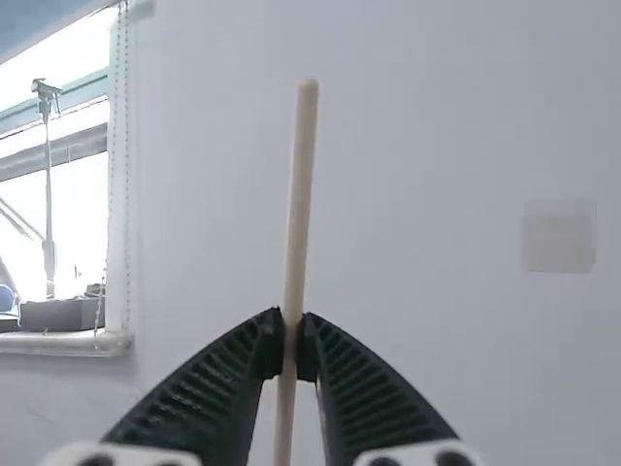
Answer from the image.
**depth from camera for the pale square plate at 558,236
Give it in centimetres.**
40.2 cm

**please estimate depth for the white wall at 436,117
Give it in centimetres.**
46.0 cm

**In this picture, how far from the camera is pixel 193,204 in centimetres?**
60.9 cm

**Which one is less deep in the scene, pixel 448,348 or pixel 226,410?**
Pixel 226,410

